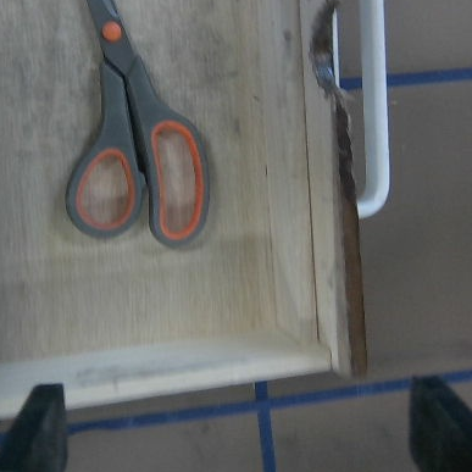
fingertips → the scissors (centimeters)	17
